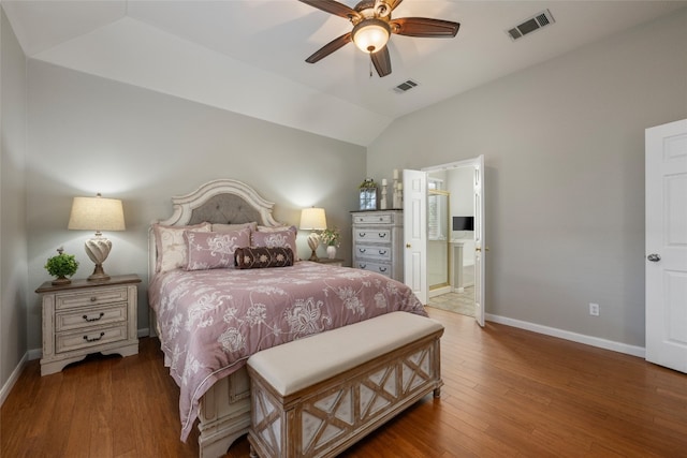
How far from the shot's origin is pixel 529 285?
3381mm

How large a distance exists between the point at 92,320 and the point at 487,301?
4254mm

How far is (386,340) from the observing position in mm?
1715

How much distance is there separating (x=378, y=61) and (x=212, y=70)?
203 centimetres

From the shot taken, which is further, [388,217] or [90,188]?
[388,217]

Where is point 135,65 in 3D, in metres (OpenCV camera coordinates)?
(-2.16, -1.70, 2.98)

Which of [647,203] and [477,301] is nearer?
[647,203]

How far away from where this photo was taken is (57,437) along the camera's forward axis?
1620 mm

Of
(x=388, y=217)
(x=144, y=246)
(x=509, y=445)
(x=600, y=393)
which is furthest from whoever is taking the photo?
(x=388, y=217)

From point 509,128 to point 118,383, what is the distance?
185 inches

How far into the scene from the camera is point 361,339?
1718mm

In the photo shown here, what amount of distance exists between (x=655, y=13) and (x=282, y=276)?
4010 millimetres

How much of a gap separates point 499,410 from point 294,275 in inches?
68.8

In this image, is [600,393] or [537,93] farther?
[537,93]

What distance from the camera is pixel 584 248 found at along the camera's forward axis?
300 cm

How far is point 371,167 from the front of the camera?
5438 mm

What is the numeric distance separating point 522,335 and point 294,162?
3771mm

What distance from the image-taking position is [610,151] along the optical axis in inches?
112

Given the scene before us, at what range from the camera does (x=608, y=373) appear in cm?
234

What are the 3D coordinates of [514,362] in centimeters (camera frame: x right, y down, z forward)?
(153, 119, 256)

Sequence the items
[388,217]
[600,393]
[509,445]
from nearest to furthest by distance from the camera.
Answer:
[509,445] → [600,393] → [388,217]

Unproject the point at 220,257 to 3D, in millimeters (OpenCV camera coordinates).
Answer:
(-1260, 297, 2938)

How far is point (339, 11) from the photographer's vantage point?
2.01 metres
